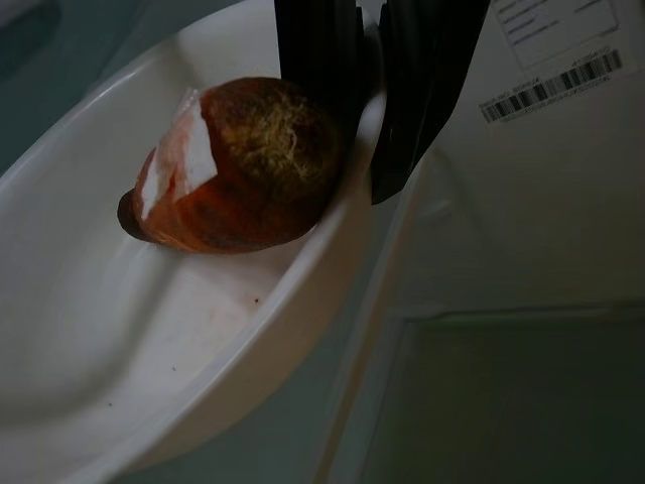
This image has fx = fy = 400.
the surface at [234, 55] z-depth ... 14.1 cm
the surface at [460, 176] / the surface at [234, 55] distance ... 19.0 cm
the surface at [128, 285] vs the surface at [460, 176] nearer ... the surface at [128, 285]
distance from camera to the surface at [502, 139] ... 24.8 cm
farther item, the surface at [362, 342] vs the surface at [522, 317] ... the surface at [522, 317]
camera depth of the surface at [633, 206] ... 25.7 cm
